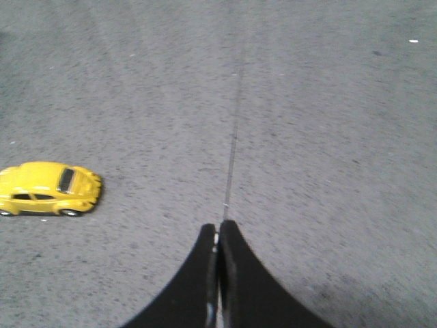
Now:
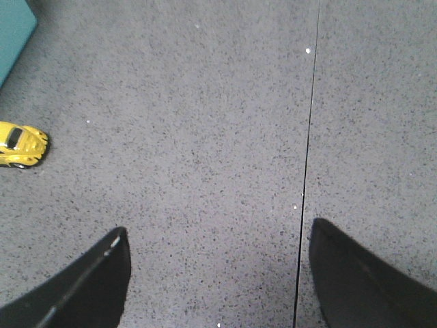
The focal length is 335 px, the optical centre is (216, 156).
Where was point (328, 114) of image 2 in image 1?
[252, 128]
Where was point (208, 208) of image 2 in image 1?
[128, 222]
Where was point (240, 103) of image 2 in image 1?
[169, 120]
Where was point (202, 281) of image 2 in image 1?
[114, 299]
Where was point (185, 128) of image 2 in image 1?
[112, 144]
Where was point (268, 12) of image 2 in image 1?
[200, 40]
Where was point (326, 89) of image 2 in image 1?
[251, 106]
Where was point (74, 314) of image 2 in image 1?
on the gripper
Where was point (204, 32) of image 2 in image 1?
[139, 57]
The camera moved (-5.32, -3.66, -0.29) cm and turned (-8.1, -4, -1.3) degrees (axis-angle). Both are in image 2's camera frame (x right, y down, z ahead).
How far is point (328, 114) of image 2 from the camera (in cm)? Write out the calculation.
Same point in image 1: (252, 128)
Lens distortion: small
Without the rotation = (252, 128) rotated by (8.1, 4, 1.3) degrees = (278, 80)
Disparity in x = 278 − 328 = -50 px
Pixels from centre = 278 − 216 = 62 px
Depth = (focal length × move right − pixels from centre × move ahead) ÷ disparity = (335 × (-5.32) − 62 × (-0.29)) ÷ (-50) = (-1782.2 − (-17.98)) ÷ (-50) = -1764.22 ÷ (-50) = 35.3 cm
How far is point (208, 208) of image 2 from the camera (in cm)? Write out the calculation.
Same point in image 1: (128, 222)
Lens distortion: small
Without the rotation = (128, 222) rotated by (8.1, 4, 1.3) degrees = (153, 171)
Disparity in x = 153 − 208 = -55 px
Pixels from centre = 153 − 216 = -63 px
Depth = (focal length × move right − pixels from centre × move ahead) ÷ disparity = (335 × (-5.32) − (-63) × (-0.29)) ÷ (-55) = (-1782.2 − 18.27) ÷ (-55) = -1800.47 ÷ (-55) = 32.7 cm
